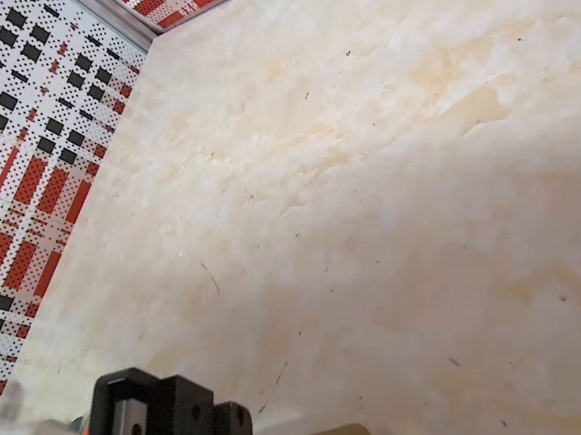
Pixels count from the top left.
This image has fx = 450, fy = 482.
What's the camera depth reading for pixel (548, 86)? No need to be exact. Say it as you would aloud.
ten inches
Which is nearer to us in this shot, pixel (578, 78) or pixel (542, 363)?
pixel (542, 363)
From the camera, how far is pixel (504, 419)? No need to be exact. Say it as you would aloud.
eight inches
Find the distance between pixel (545, 22) and the camera. No need to be exact. Say it as you would aloud.
ten inches
Is pixel (24, 371) farther from the camera than pixel (569, 339)? (Y/N)
Y
